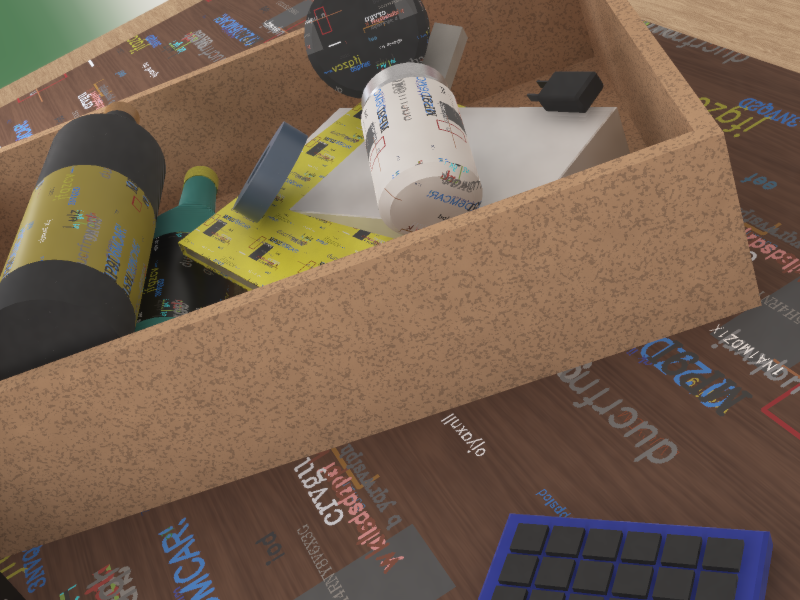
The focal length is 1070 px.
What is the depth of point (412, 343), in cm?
62.3
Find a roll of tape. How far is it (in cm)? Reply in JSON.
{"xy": [270, 172], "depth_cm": 71.1}
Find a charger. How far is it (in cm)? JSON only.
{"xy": [568, 91], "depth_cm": 71.0}
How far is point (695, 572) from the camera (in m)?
0.48
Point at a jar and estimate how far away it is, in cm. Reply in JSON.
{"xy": [417, 148], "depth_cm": 62.9}
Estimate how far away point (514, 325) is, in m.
0.62
